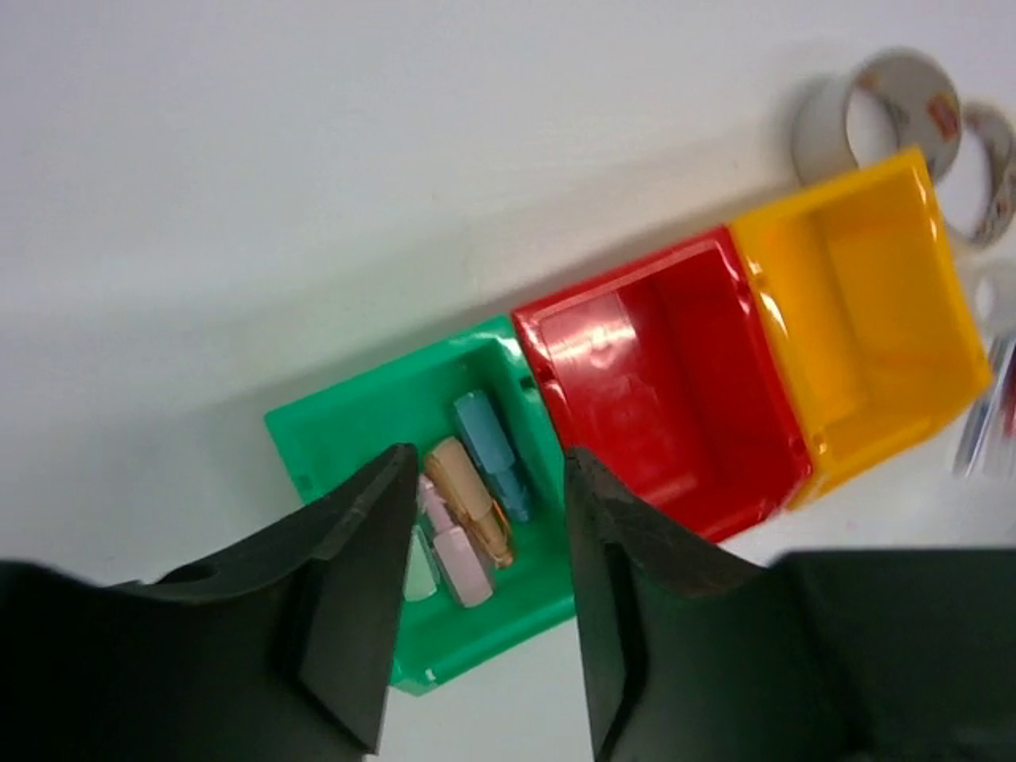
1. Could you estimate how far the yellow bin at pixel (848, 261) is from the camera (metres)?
Approximately 0.386 metres.
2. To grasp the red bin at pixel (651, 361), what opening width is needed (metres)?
Approximately 0.116 metres.
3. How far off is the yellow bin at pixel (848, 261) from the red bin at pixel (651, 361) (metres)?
Approximately 0.141 metres.
